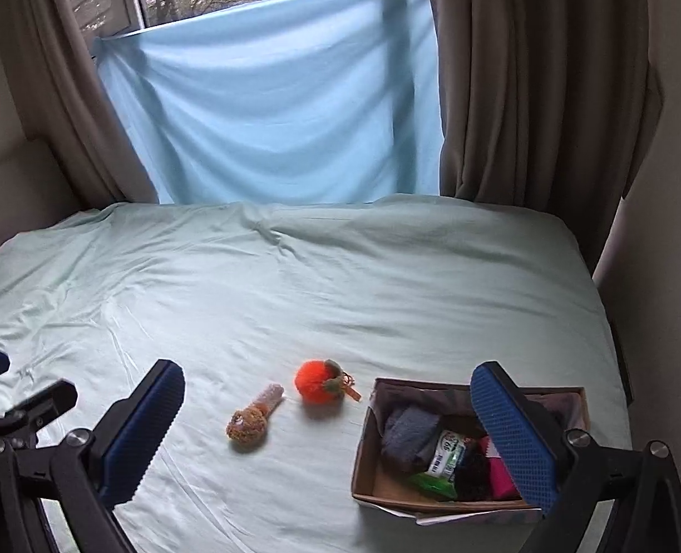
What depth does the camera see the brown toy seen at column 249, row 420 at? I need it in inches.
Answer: 19.6
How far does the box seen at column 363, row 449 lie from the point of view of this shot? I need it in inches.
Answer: 15.6
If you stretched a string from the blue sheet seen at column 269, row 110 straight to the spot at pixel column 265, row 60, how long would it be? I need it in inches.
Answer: 6.8
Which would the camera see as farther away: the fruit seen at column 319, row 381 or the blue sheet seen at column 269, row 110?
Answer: blue sheet
